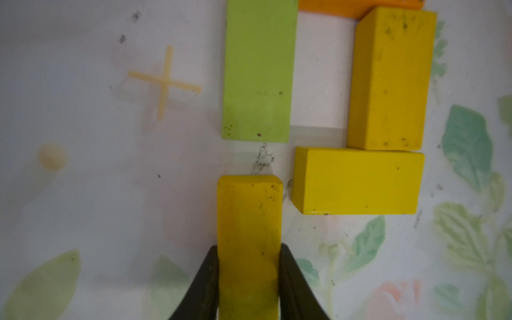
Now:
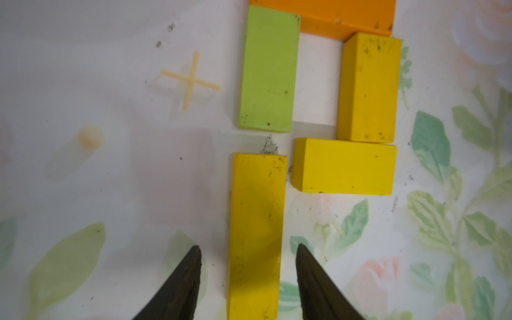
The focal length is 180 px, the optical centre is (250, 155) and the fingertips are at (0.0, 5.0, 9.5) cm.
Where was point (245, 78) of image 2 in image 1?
[228, 77]
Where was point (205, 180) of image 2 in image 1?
[189, 200]
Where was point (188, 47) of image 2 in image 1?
[159, 40]
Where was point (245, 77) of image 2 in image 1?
[227, 76]
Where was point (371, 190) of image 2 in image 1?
[390, 209]
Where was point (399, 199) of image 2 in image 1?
[423, 213]
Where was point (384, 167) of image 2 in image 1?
[408, 180]
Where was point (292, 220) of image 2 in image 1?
[293, 241]
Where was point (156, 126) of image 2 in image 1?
[127, 140]
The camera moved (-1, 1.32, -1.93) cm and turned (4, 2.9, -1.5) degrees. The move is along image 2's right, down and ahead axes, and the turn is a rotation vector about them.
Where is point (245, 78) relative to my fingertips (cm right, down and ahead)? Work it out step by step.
Same point in image 1: (228, 77)
Lens distortion: small
Corrected for the turn = (228, 77) rotated by (-4, -2.9, 1.5) degrees = (221, 90)
Parallax in x = 221 − 245 = -24 px
Pixels from centre = 221 − 250 = -29 px
Depth = (focal length × move right − pixels from centre × move ahead) / parallax = (180 × (-1) − (-29) × (-1.93)) / (-24) = (-180 − 55.97) / (-24) = -235.97 / (-24) = 9.8 cm
Right of the camera ≈ -0.3 cm
Down from the camera ≈ -3.9 cm
From the fingertips = (right, down, depth) − fingertips = (-0.3, -3.9, 9.8) − (0.0, 5.0, 9.5) = (-0.3, -8.9, 0.3) cm
If I closed now, would that point be between the fingertips? no
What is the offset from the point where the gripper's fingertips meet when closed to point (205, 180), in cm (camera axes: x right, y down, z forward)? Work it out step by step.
Same point in image 1: (189, 200)
Lens distortion: small
Corrected for the turn = (189, 200) rotated by (-4, -2.9, 1.5) degrees = (176, 213)
Parallax in y = 213 − 180 = 33 px
Pixels from centre = 213 − 155 = 58 px
Depth = (focal length × move down − pixels from centre × move ahead) / parallax = (180 × 1.32 − 58 × (-1.93)) / 33 = (237.6 − (-111.94)) / 33 = 349.54 / 33 = 10.6 cm
Right of the camera = (x − centre x) × depth / focal length = (205 − 250) × 10.6 / 180 = -2.6 cm
Down from the camera = (y − centre y) × depth / focal length = (180 − 155) × 10.6 / 180 = 1.5 cm
From the fingertips = (right, down, depth) − fingertips = (-2.6, 1.5, 10.6) − (0.0, 5.0, 9.5) = (-2.6, -3.5, 1.1) cm
If I closed now, would that point be between the fingertips? no
